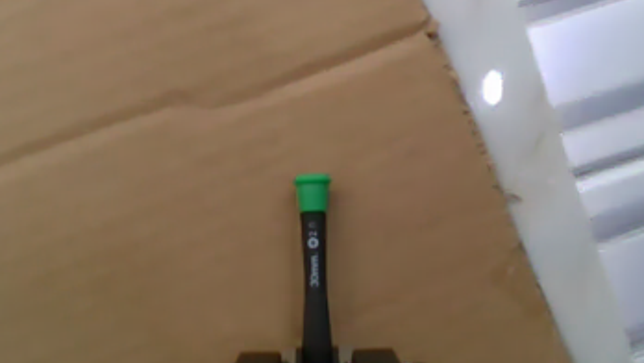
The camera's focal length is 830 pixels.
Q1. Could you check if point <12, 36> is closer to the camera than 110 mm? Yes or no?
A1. no

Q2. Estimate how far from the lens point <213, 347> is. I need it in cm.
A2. 27.4

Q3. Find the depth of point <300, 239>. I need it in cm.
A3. 27.6

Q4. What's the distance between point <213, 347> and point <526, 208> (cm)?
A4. 11.5

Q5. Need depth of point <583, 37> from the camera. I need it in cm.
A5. 29.3

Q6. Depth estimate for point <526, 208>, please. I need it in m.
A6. 0.289

